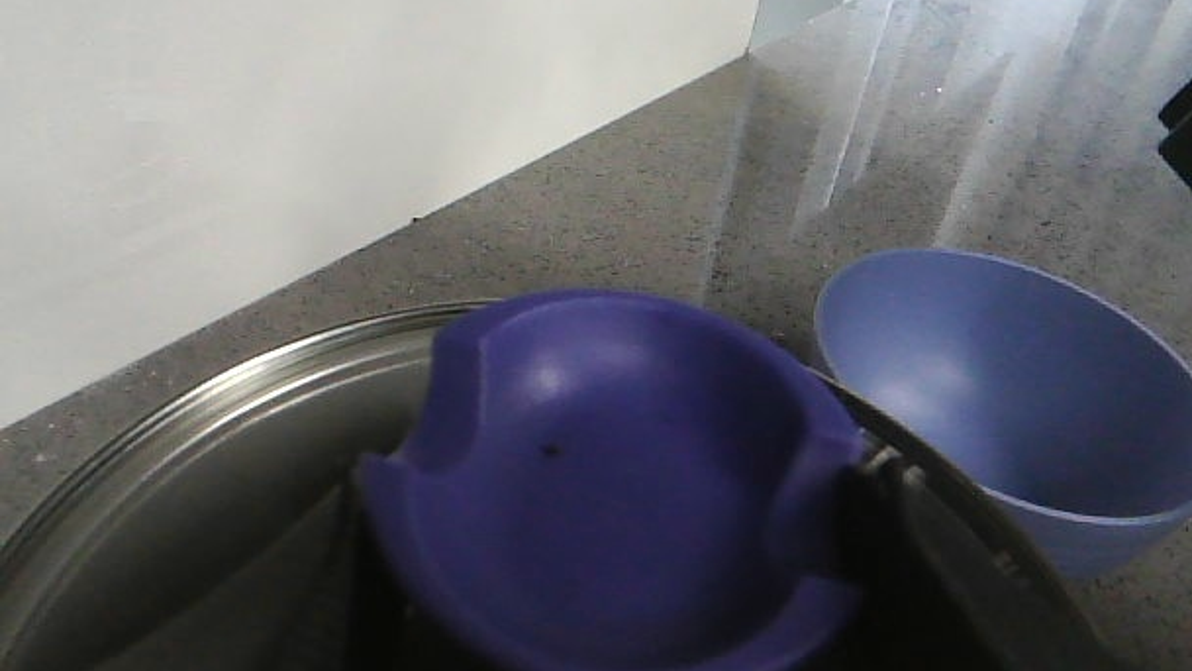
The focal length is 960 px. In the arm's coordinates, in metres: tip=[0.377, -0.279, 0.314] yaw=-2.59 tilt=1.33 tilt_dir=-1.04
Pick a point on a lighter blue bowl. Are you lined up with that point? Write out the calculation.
Lighter blue bowl: at (1040, 385)
Spot straight below the gripper: (625, 532)
Error right in the picture ≈ 0.193 m
Error up in the picture ≈ 0.229 m
Picture right, in the arm's axes = (cos(yaw), sin(yaw)) = (cos(-2.59), sin(-2.59)) = (-0.852, -0.524)
Picture up, in the arm's axes = (-sin(yaw), cos(yaw)) = (0.524, -0.852)
Move = error right × picture right + error up × picture up = 0.193 × (-0.852, -0.524) + 0.229 × (0.524, -0.852) = (-0.044, -0.296) m
Target = tip + move = (0.377, -0.279) + (-0.044, -0.296) = (0.333, -0.575) m
Length of the move = √((-0.044)² + (-0.296)²) = 0.299 m
Lined up (within 0.02 m)? 0.299 ≥ 0.02, so no
